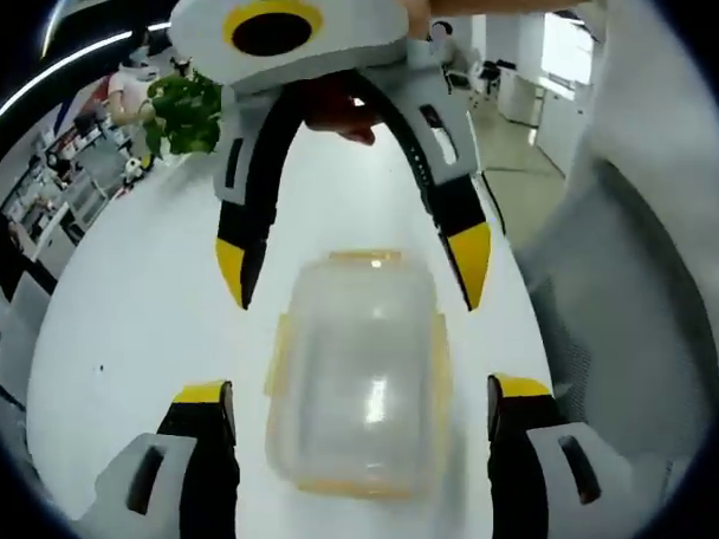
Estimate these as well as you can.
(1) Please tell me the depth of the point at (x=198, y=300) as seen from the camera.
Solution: 28 centimeters
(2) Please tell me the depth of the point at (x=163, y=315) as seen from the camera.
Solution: 26 centimeters
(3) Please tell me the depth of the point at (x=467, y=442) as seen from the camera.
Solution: 17 centimeters
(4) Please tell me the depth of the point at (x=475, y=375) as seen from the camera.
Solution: 20 centimeters
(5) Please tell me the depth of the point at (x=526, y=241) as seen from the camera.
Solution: 27 centimeters
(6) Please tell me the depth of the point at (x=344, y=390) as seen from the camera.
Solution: 21 centimeters
